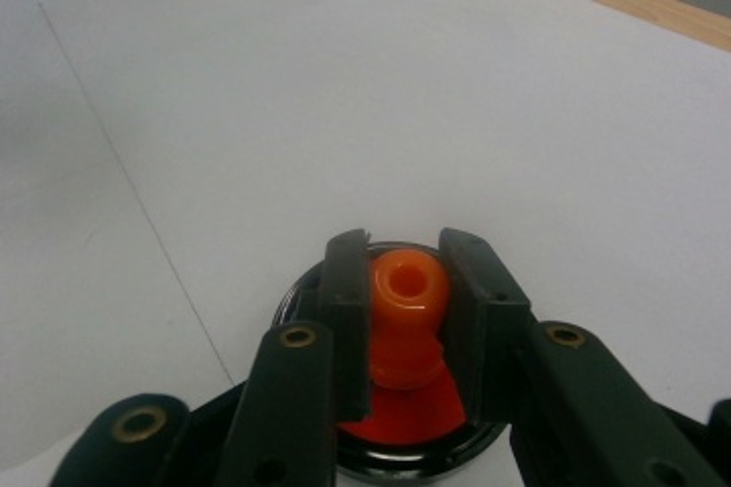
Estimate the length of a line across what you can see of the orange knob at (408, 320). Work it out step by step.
Real size: about 3.0 cm
Edges: (407, 388), (410, 251)
Apparent size = sqrt((410 - 407)^2 + (388 - 251)^2) = 137 px
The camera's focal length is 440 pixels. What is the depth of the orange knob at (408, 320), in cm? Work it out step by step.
Depth = focal length * real size / apparent size = 440 * 3.0 / 137 = 9.6 cm
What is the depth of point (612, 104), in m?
0.209
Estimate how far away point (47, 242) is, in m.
0.160
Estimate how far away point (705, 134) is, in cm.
19.3
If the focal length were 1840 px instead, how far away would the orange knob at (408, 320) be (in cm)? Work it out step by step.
Depth = focal length * real size / apparent size = 1840 * 3.0 / 137 = 40.3 cm
